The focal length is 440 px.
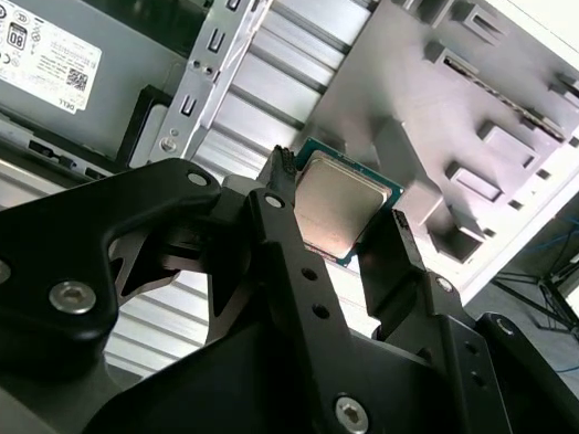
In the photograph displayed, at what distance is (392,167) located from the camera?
0.334 metres

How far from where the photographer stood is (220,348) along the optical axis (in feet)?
0.236

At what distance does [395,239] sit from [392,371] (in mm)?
62

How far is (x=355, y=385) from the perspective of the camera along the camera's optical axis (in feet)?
0.220

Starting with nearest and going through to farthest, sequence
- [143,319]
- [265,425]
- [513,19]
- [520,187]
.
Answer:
[265,425] → [513,19] → [520,187] → [143,319]

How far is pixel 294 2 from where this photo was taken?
36.6cm

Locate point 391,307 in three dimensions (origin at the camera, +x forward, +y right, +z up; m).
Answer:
(0.127, 0.030, -0.027)

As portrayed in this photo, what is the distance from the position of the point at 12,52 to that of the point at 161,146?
3.64 inches

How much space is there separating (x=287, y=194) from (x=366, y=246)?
45 mm

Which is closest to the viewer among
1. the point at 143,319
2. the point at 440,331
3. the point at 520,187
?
the point at 440,331

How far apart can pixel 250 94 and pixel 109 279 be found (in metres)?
0.355

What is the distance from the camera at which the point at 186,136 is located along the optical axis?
247mm

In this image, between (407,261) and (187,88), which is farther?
(187,88)

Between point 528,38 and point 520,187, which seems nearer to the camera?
point 528,38

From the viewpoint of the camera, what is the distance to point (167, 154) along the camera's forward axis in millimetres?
253

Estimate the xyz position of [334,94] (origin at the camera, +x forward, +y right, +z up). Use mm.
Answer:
(396, 41, 110)

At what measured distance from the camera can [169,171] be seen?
106 millimetres

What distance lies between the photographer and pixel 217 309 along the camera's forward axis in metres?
0.106

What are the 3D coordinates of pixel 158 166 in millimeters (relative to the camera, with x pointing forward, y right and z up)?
(105, -31, 12)

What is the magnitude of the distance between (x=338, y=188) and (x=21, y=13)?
0.665ft

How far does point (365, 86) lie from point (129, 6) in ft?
0.662

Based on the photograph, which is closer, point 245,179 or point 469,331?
point 469,331

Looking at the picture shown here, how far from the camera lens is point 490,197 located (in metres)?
0.429
